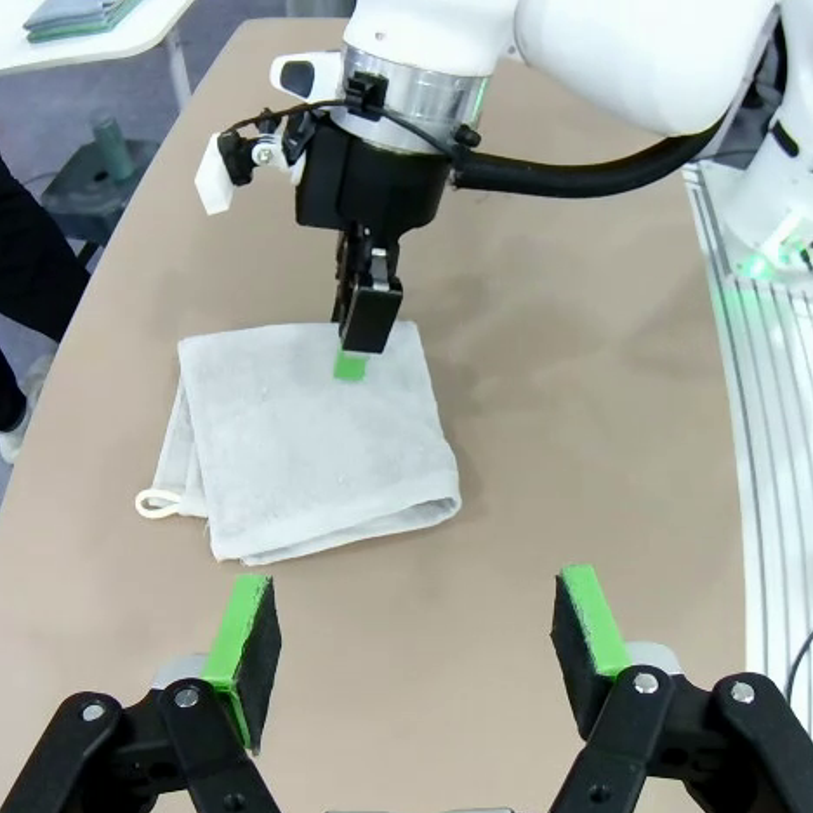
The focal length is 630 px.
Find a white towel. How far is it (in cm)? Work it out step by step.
Position in the image: (299, 459)
Edge pixels: (158, 460), (438, 420)
Size in the image = sqrt((438 - 158)^2 + (460 - 420)^2) = 283 px
True size ≈ 22.1 cm
Depth = focal length * true size / size in the image = 630 * 22.1 / 283 = 49.2 cm
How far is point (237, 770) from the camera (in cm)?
8.1
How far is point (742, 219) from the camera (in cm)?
76.7
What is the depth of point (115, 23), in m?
0.784
